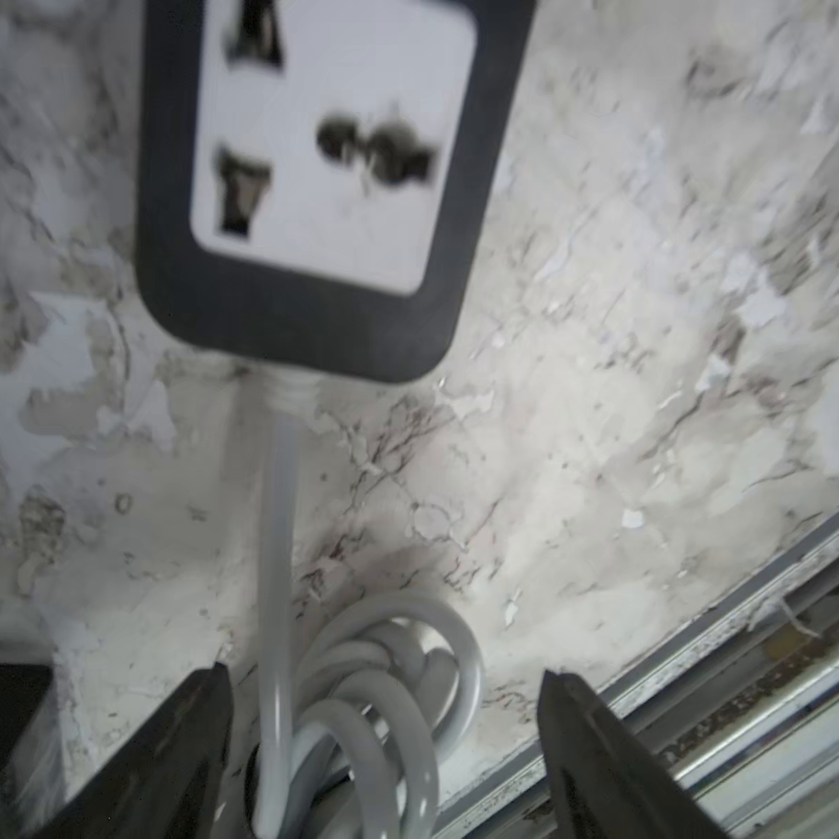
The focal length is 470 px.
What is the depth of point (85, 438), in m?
0.10
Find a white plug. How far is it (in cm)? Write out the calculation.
Position in the image: (331, 82)
Edges: (195, 128), (452, 150)
Span in the image = √((452 - 195)² + (150 - 128)²) = 258 px
Real span ≈ 3.5 cm
Distance = focal length × real span / span in the image = 470 × 3.5 / 258 = 6.4 cm
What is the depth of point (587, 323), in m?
0.11
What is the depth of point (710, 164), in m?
0.10
